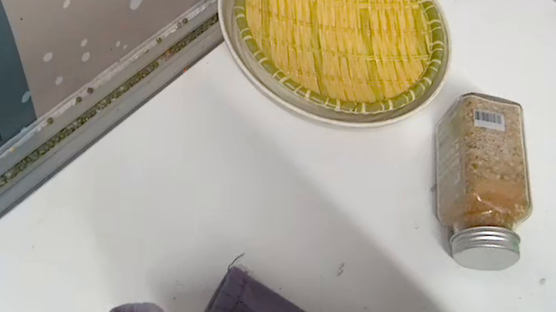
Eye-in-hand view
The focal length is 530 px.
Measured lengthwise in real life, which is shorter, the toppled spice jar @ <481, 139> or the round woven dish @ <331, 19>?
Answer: the toppled spice jar
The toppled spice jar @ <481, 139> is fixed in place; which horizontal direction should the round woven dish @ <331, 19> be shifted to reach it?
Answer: right
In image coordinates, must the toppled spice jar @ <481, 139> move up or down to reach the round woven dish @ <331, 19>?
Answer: up
